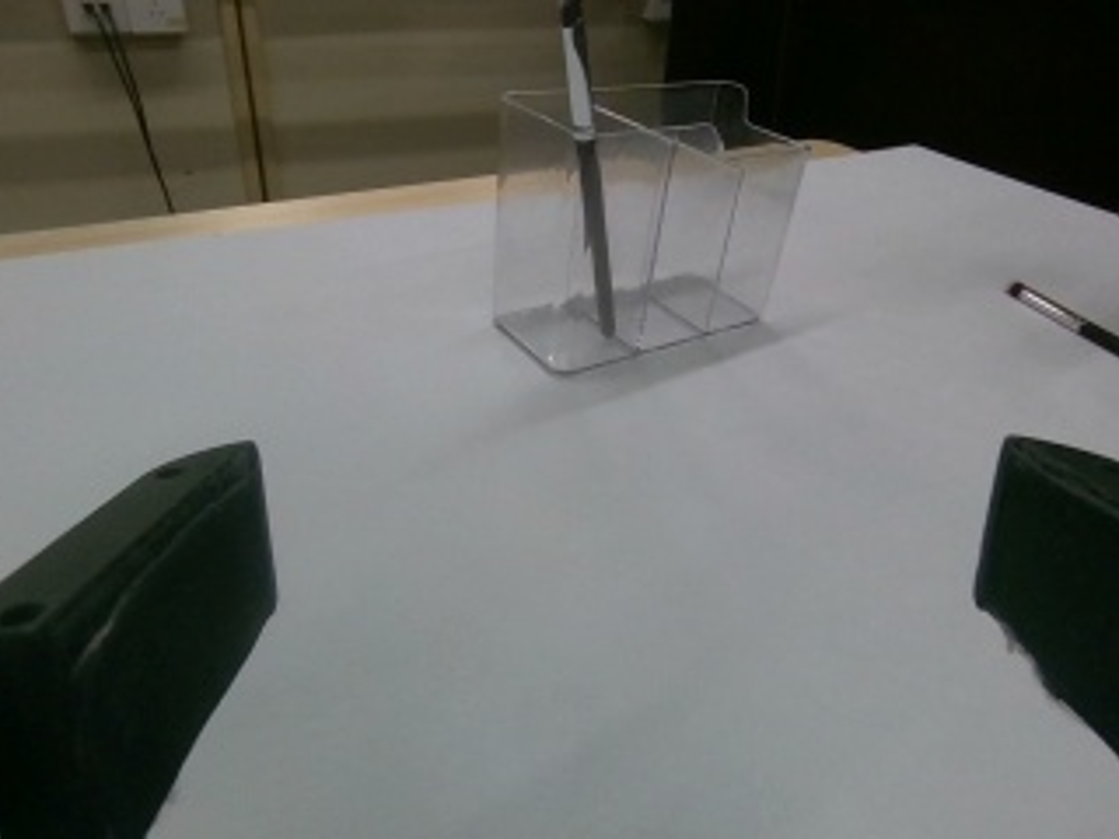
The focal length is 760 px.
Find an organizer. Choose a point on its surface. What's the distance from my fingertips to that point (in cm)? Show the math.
Where the fingertips would meet: at (615, 469), depth: about 11.4 cm
Organizer: at (701, 173), depth: about 29.9 cm
Forward = object depth - fingertip depth = 29.9 - 11.4 = 18.5 cm
Right of the fingertips: about 5.0 cm
Down from the fingertips: about -10.5 cm
Distance = sqrt(forward^2 + right^2 + down^2) = sqrt(18.5^2 + 5.0^2 + (-10.5)^2) = 21.9 cm
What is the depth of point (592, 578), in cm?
23.0
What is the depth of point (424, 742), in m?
0.18
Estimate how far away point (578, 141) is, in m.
0.26
